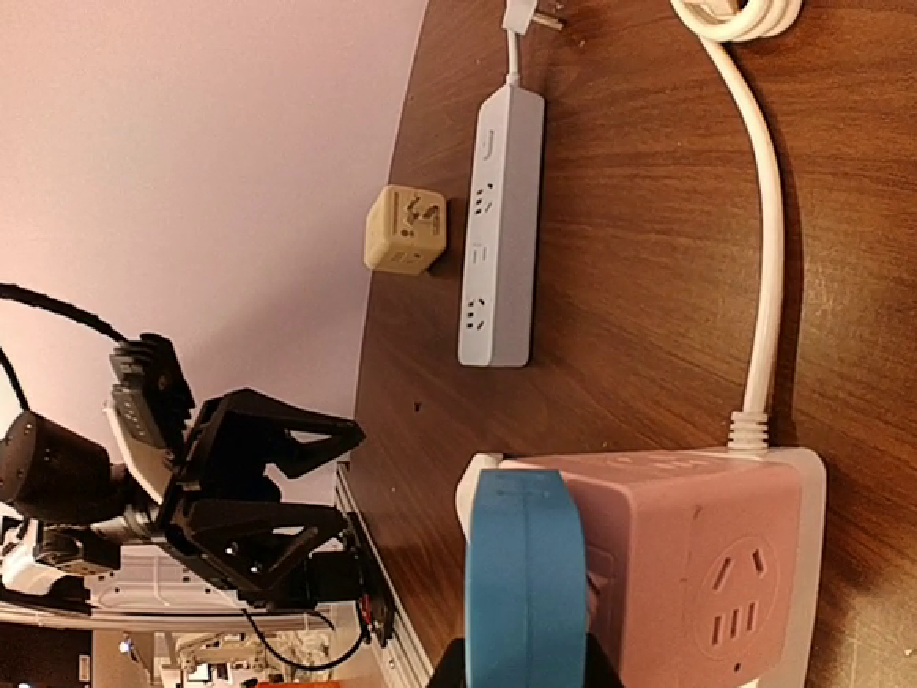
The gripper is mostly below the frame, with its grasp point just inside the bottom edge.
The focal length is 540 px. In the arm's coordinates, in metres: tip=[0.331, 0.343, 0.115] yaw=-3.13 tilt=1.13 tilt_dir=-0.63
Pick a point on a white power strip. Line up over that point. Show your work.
White power strip: at (498, 271)
Spot straight below the gripper: (791, 575)
Error right in the image: about -0.159 m
Error up in the image: about 0.141 m
Image right, in the arm's axes = (cos(yaw), sin(yaw)) = (cos(-3.13), sin(-3.13)) = (-1.000, -0.012)
Image up, in the arm's axes = (-sin(yaw), cos(yaw)) = (0.012, -1.000)
Move = error right * image right + error up * image up = -0.159 * (-1.000, -0.012) + 0.141 * (0.012, -1.000) = (0.161, -0.139) m
New position = tip + move = (0.331, 0.343) + (0.161, -0.139) = (0.492, 0.204) m
Length of the move = sqrt(0.161^2 + (-0.139)^2) = 0.213 m
Lined up to begin with (within 0.02 m)? 0.213 >= 0.02, so no
